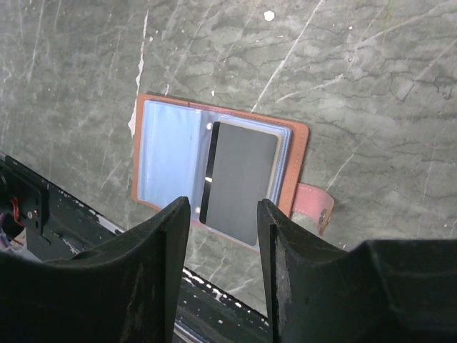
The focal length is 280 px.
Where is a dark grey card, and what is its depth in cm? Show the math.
Position in the image: (245, 150)
Opposite edges: (228, 234), (249, 129)
Apparent span = sqrt((249 - 228)**2 + (234 - 129)**2) = 107 px
True span ~ 8.5 cm
Distance = focal length * true span / apparent span = 280 * 8.5 / 107 = 22.2 cm
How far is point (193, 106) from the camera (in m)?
0.232
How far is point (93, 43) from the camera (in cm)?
28.4
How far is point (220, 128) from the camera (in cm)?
21.5
